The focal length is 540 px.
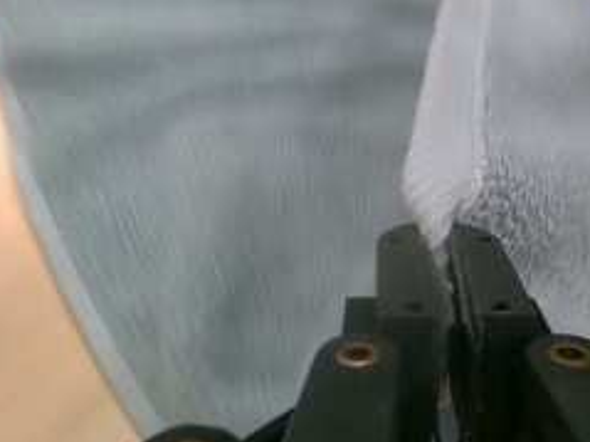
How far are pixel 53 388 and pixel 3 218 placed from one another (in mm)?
68

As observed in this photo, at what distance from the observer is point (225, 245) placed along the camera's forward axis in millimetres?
194

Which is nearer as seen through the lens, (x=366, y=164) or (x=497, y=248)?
(x=497, y=248)

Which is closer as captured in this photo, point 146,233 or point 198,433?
point 198,433

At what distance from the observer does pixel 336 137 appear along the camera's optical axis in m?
0.242

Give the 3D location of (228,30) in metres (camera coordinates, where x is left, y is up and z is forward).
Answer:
(0.032, 0.095, 0.278)

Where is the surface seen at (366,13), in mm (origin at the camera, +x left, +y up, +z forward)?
(-42, 120, 311)

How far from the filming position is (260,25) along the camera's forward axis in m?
0.284

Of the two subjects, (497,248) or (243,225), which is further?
(243,225)

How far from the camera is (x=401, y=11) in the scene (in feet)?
1.056

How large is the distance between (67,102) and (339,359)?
0.203m

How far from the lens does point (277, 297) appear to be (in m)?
0.188

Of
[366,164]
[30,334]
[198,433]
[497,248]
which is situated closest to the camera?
[198,433]

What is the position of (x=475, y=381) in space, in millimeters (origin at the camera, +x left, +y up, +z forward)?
(-27, -24, 77)

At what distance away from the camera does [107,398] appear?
0.163 meters

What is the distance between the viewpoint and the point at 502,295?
8.0 centimetres

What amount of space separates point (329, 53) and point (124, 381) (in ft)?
0.622

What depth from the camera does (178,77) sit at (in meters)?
0.250

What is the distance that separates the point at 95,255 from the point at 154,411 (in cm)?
5.9

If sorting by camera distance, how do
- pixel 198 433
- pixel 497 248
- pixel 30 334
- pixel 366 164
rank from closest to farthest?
pixel 198 433 → pixel 497 248 → pixel 30 334 → pixel 366 164

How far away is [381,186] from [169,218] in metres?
0.087

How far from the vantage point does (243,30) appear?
0.280 meters

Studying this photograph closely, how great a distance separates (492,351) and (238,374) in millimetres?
109
